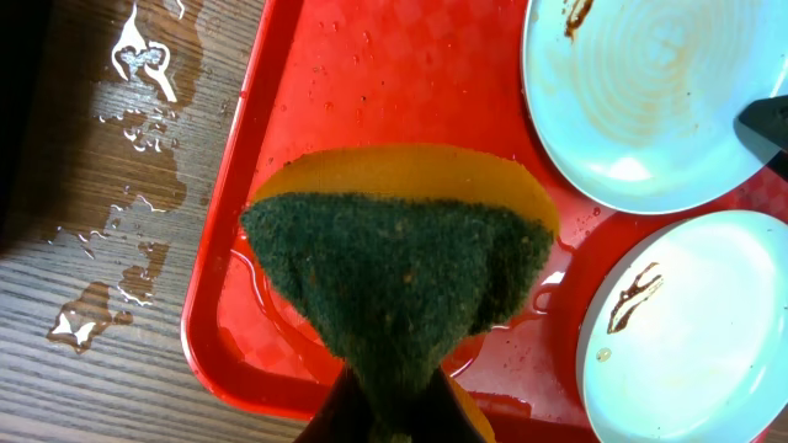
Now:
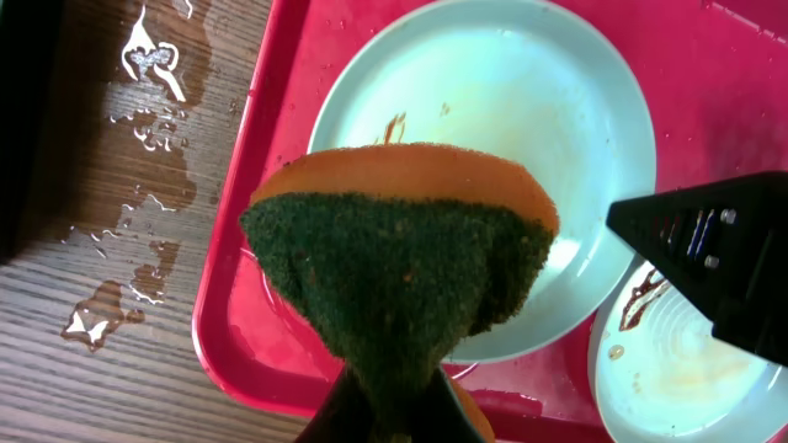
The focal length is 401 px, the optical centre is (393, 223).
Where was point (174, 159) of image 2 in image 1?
[164, 160]
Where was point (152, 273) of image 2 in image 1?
[140, 275]
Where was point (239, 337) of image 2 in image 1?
[228, 339]
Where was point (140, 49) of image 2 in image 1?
[131, 49]
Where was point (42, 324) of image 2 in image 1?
[27, 325]
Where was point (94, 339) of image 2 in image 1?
[80, 340]
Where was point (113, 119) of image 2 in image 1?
[103, 119]
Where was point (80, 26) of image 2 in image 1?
[69, 24]
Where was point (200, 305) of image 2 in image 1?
[189, 307]
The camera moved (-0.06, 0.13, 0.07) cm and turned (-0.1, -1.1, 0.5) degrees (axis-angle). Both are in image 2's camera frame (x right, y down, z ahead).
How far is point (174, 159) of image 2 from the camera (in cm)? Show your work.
Same point in image 1: (164, 160)
Lens distortion: small
Corrected for the turn = (164, 160) rotated by (0.1, 1.1, -0.5) degrees = (174, 162)
Shift in y = 162 - 159 = 3 px, too small to triangulate
Depth by eye ≈ 19.0 cm
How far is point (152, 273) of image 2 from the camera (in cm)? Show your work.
Same point in image 1: (140, 275)
Lens distortion: small
Corrected for the turn = (140, 275) rotated by (0.1, 1.1, -0.5) degrees = (151, 276)
Shift in y = 276 - 273 = 3 px, too small to triangulate
Depth by eye ≈ 19.8 cm
